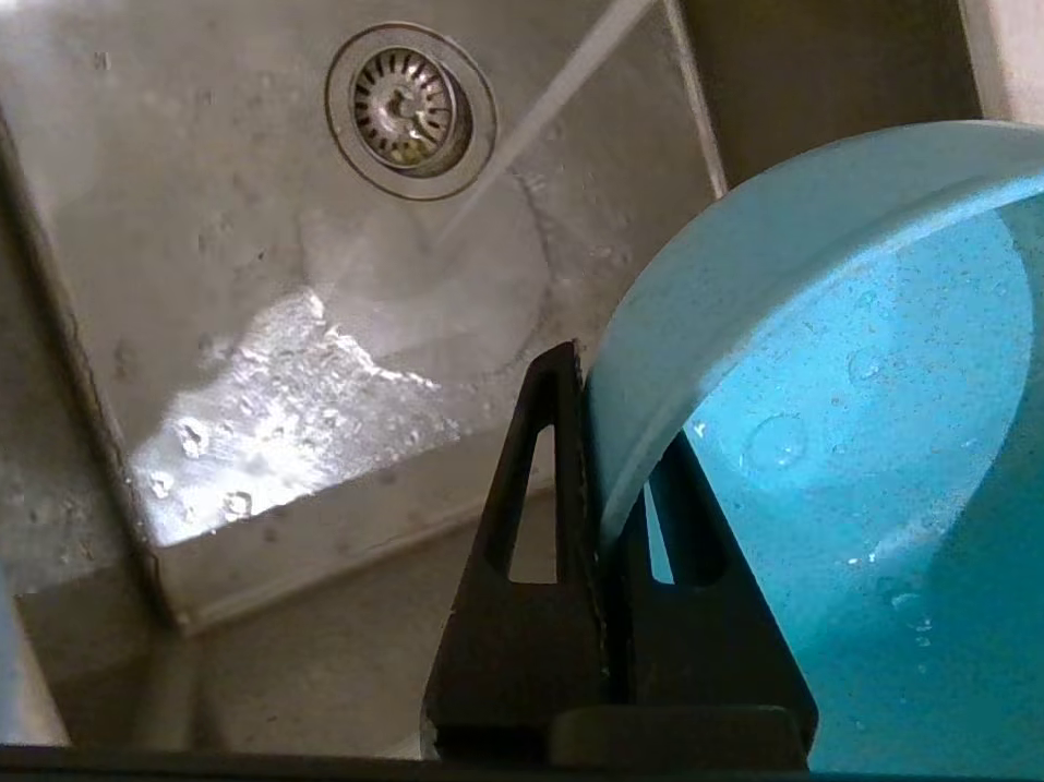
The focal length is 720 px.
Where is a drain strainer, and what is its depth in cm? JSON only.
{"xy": [408, 99], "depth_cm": 47.1}
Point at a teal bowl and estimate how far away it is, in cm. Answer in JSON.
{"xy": [912, 331], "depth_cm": 14.3}
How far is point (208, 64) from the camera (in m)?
0.417
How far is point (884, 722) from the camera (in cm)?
13.8
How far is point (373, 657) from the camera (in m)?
0.313
